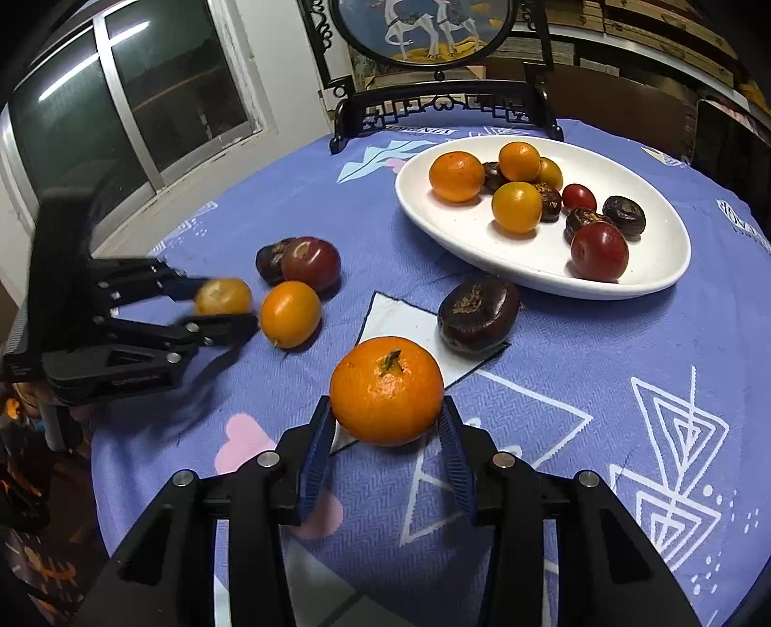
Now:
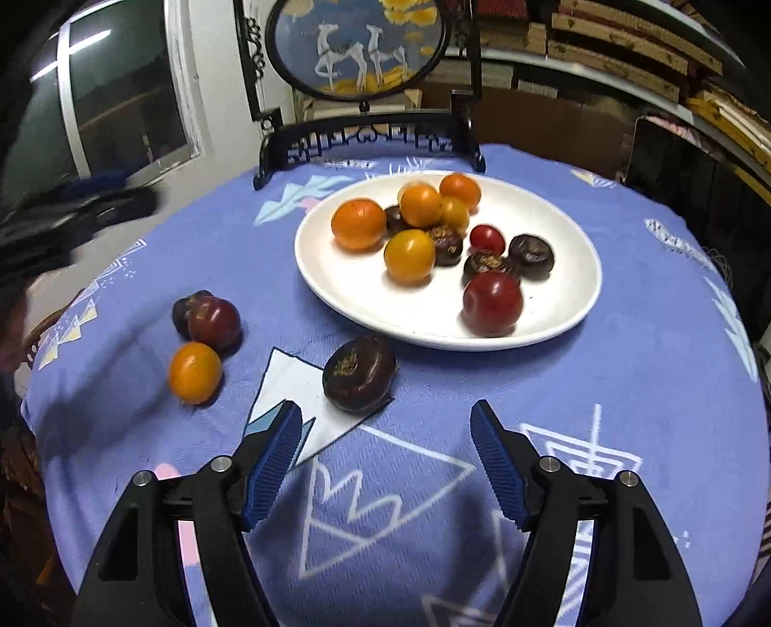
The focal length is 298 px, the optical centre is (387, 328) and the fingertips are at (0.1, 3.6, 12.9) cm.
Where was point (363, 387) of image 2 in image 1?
[492, 323]
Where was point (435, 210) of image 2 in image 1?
[533, 166]
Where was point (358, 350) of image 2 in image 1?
[481, 287]
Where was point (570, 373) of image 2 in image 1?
[668, 333]
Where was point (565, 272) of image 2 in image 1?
[657, 234]
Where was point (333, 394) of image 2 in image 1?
[456, 332]
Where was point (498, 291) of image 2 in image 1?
[608, 241]
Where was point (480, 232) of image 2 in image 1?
[573, 191]
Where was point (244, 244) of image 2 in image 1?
[331, 199]
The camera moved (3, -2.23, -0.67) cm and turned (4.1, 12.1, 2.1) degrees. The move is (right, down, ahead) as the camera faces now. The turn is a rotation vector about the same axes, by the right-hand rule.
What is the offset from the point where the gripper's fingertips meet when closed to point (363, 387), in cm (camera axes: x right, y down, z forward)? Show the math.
In image 1: (492, 323)
Lens distortion: small
With the camera's turn undone = (492, 323) rotated by (-4.1, -12.1, -2.1) degrees = (425, 342)
Disparity in x = 425 - 363 = 62 px
Pixels from centre = 425 - 387 = 38 px
Depth = (focal length · move right - pixels from centre · move ahead) / disparity = (298 · 3 - 38 · (-0.67)) / 62 = (894 - (-25.46)) / 62 = 919.46 / 62 = 14.8 cm
Right of the camera = (x - centre x) · depth / focal length = (363 - 387) · 14.8 / 298 = -1.2 cm
Down from the camera = (y - centre y) · depth / focal length = (387 - 328) · 14.8 / 298 = 2.9 cm
Offset = (right, down, depth) - fingertips = (-1.2, 2.9, 14.8) - (0.1, 3.6, 12.9) = (-1.3, -0.7, 1.9) cm
Between the fingers? no
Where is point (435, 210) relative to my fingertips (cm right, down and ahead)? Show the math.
In image 1: (533, 166)
Lens distortion: too large to triangulate
Depth ≈ 22.1 cm
Right of the camera ≈ 3.8 cm
Down from the camera ≈ -9.4 cm
Offset = (right, down, depth) - fingertips = (3.8, -9.4, 22.1) - (0.1, 3.6, 12.9) = (3.7, -13.0, 9.2) cm
Between the fingers? no
